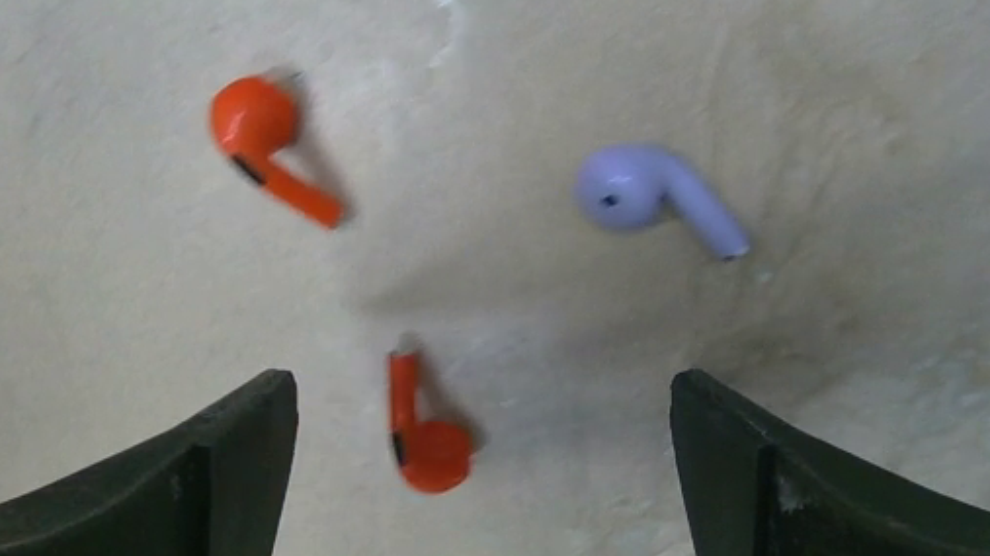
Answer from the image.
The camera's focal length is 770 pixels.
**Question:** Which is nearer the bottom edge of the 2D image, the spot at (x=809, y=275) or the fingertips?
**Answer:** the fingertips

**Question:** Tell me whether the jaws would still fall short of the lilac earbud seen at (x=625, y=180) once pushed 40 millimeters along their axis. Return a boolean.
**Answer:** false

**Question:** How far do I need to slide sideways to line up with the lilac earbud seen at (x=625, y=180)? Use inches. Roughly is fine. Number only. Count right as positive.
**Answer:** 1

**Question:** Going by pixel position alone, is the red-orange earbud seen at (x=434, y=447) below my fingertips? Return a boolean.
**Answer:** true

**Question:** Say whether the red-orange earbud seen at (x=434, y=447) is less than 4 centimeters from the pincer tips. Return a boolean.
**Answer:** true

